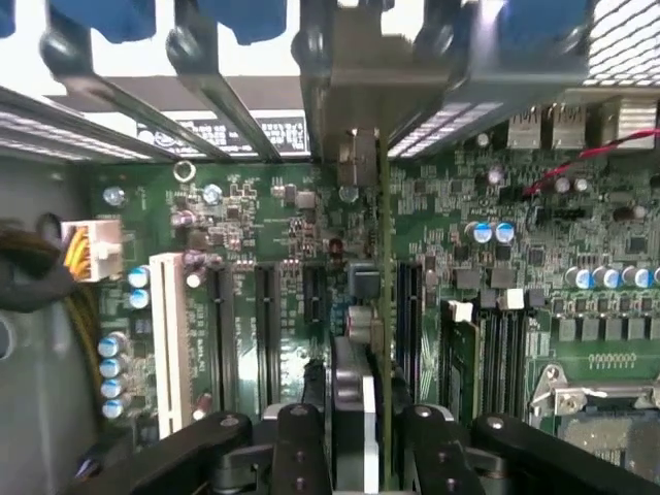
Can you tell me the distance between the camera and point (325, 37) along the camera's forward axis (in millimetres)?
65

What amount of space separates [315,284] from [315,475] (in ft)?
0.337

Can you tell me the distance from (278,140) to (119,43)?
0.072 m

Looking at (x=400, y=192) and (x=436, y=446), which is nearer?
(x=436, y=446)

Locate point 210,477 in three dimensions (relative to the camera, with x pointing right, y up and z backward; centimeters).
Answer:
(-2.6, -5.0, -8.9)

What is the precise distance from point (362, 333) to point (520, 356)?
0.273 feet

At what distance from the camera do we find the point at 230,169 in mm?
172

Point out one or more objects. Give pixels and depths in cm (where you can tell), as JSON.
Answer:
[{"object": "gpu", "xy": [373, 309]}, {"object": "motherboard", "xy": [259, 217], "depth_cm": 17.4}]

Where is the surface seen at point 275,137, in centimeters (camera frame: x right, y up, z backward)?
(-1.6, 3.5, -12.6)

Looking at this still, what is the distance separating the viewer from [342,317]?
0.179 meters

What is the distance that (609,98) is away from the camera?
0.145m

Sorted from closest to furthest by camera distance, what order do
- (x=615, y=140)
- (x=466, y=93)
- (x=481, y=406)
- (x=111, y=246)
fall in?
(x=466, y=93) < (x=615, y=140) < (x=111, y=246) < (x=481, y=406)

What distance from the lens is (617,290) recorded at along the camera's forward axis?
0.594 feet

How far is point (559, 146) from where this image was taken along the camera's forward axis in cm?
16.0

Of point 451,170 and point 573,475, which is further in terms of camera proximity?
point 451,170

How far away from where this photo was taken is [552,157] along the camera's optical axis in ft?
0.569

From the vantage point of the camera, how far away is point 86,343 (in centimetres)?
17.1

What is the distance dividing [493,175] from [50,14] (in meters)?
0.149
